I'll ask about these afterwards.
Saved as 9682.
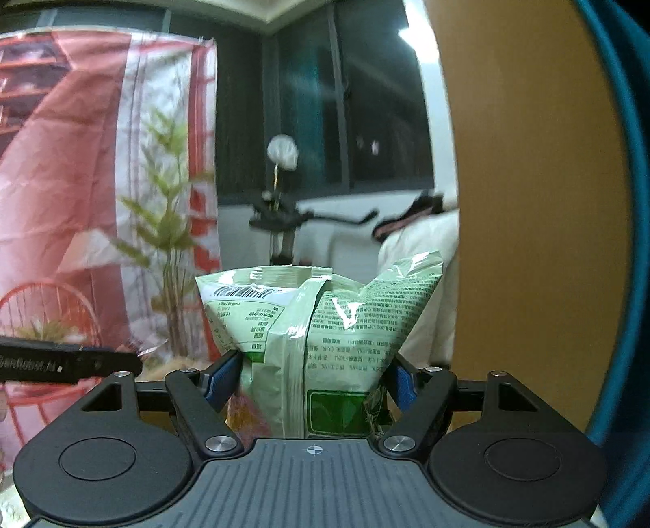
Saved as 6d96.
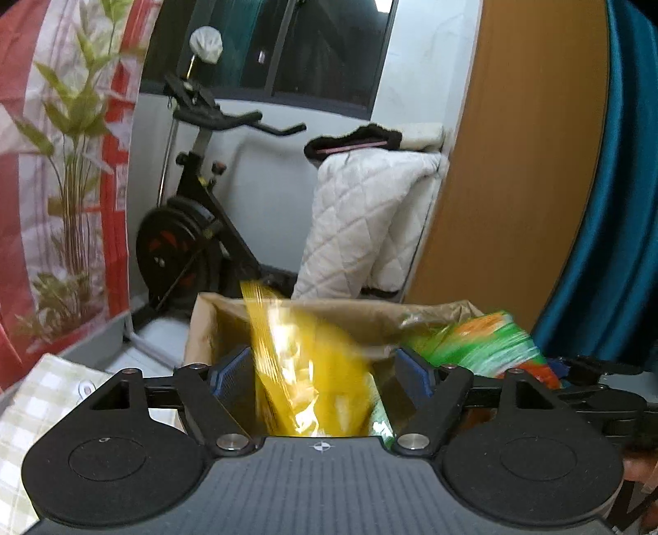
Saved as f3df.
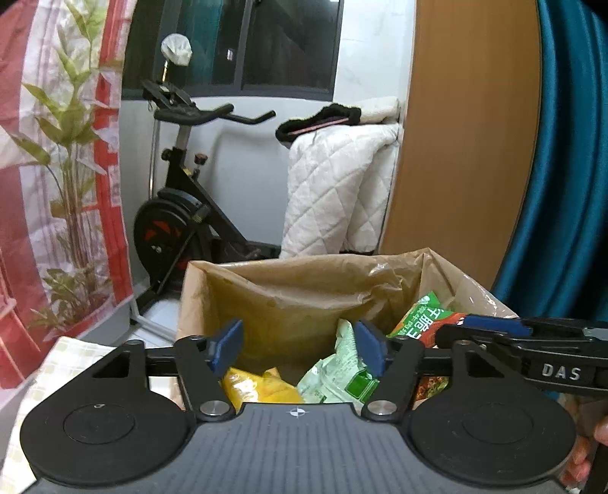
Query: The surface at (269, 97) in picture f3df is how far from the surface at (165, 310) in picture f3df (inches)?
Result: 44.7 inches
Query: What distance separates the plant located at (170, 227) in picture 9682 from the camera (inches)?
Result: 38.9 inches
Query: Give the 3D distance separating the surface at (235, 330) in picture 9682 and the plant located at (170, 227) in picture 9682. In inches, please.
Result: 40.0 inches
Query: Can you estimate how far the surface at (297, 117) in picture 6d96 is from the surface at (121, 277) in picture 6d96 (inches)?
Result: 36.6 inches
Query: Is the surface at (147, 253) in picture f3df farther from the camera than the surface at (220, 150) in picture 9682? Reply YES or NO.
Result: NO
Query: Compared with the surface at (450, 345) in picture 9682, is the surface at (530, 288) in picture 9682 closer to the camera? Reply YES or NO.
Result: YES
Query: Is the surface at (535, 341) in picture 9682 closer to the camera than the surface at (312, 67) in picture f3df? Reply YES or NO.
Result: YES
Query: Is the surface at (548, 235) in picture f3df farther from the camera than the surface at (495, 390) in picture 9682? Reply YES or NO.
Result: YES
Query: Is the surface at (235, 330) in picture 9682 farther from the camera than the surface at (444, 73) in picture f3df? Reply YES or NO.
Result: NO
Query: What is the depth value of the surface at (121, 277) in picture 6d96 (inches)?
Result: 34.4 inches
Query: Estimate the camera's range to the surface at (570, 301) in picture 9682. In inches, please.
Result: 13.1 inches
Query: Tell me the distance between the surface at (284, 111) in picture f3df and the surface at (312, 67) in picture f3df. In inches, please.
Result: 11.4 inches
